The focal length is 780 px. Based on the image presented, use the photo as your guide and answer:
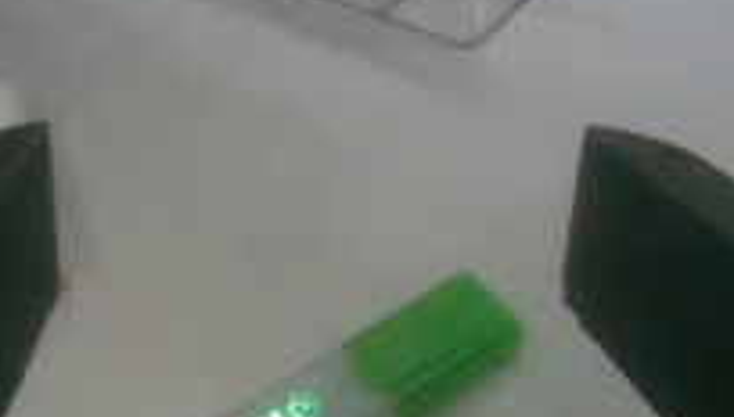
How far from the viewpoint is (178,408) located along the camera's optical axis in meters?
0.208

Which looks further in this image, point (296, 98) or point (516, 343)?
point (296, 98)

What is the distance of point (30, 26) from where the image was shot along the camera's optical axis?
32.9cm

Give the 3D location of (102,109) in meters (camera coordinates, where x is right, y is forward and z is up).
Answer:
(-0.101, 0.288, 0.038)

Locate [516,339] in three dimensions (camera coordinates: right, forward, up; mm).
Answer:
(35, 204, -31)

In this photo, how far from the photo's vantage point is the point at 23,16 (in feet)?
1.101

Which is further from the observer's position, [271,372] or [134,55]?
[134,55]

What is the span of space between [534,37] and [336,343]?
14.2 cm

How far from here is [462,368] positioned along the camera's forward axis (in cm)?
19.8

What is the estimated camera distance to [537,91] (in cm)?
27.4

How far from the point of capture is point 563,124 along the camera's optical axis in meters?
0.264

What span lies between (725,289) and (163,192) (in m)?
0.205

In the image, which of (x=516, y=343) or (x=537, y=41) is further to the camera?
(x=537, y=41)

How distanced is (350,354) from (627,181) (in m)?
0.118

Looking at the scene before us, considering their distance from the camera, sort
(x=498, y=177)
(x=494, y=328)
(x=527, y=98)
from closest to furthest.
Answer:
1. (x=494, y=328)
2. (x=498, y=177)
3. (x=527, y=98)

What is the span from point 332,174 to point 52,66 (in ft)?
0.456

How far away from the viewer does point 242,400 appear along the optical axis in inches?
8.17

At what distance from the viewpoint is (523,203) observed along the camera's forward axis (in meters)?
0.244

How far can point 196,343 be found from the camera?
21.9 cm

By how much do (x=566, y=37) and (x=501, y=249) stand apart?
100 mm

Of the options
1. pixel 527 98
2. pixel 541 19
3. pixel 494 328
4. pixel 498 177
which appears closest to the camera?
pixel 494 328

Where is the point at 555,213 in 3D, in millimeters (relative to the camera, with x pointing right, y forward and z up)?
(54, 241, -1)

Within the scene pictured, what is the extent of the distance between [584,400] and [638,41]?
141 millimetres
